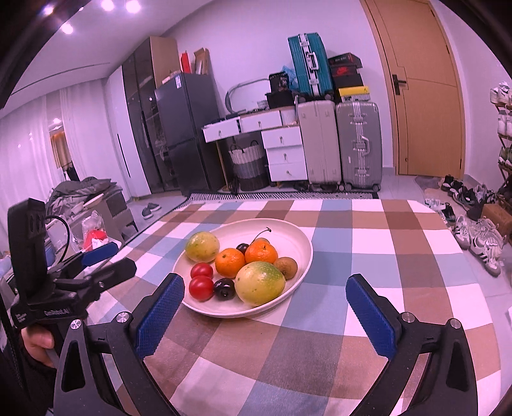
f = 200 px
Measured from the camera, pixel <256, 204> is 471 millimeters away.
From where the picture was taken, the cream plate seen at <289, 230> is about 304 millimeters away.
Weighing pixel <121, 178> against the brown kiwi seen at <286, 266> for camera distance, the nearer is the brown kiwi seen at <286, 266>.
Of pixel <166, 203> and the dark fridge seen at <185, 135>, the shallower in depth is the dark fridge seen at <185, 135>.
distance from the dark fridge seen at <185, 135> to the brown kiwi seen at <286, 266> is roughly 2172 millimeters
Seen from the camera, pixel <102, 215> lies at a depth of 993 millimeters.
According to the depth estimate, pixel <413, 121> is 1351 millimeters from the camera.
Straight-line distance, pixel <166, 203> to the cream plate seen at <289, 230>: 2446 millimeters.
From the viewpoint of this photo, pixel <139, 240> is 432 millimeters away.
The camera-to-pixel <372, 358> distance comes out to 124 millimeters.
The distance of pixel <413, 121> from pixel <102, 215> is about 2786 millimeters.
